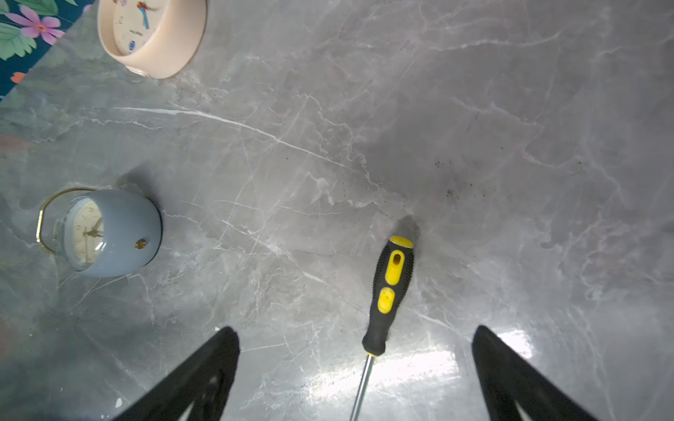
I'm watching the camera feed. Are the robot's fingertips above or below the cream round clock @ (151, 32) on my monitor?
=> The robot's fingertips appear below the cream round clock @ (151, 32) in the frame.
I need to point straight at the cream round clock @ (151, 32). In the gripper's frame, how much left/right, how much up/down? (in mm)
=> The in-plane displacement from the gripper axis to the cream round clock @ (151, 32) amounts to 210 millimetres left and 126 millimetres up.
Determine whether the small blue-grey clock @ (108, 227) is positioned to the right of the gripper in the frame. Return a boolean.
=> false
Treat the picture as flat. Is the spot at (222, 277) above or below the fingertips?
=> In the picture, the spot at (222, 277) is above the fingertips.
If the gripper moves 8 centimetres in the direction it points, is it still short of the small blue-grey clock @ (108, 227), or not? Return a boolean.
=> true
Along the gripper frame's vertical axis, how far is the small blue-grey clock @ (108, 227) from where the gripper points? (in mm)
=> For the arm to point straight at the small blue-grey clock @ (108, 227), its up/down shift in the tool frame is 32 millimetres down.
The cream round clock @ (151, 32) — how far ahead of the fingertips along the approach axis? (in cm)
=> The cream round clock @ (151, 32) lies ahead of the gripper tips, along the gripper axis, by 24.0 centimetres.
